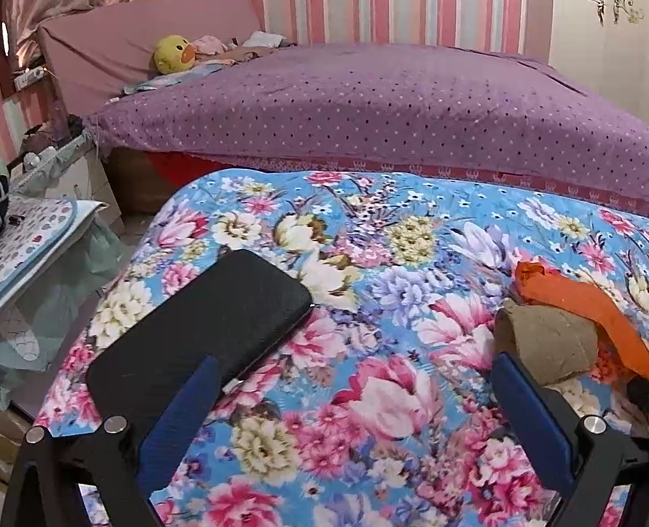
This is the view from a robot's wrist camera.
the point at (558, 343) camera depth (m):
0.140
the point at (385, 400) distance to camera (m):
0.165
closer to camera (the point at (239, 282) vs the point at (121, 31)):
point at (239, 282)
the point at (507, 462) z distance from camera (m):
0.128
